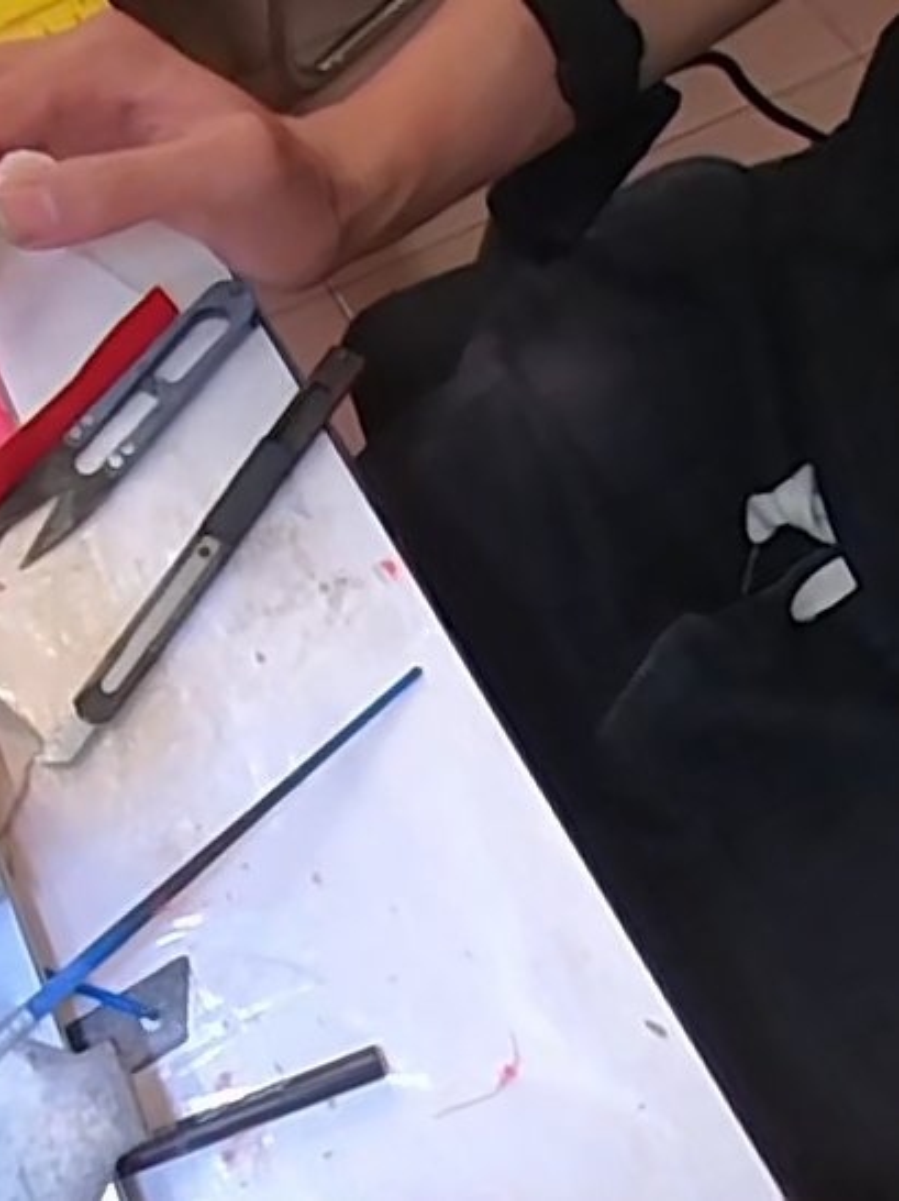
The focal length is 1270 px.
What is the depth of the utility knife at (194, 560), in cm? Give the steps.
Edges: (353, 353), (50, 766)
Real span across the line of sight ≈ 13.9 cm
Apparent span = √((353 - 50)² + (766 - 353)²) = 512 px
Distance = focal length × real span / apparent span = 1270 × 13.9 / 512 = 34.5 cm
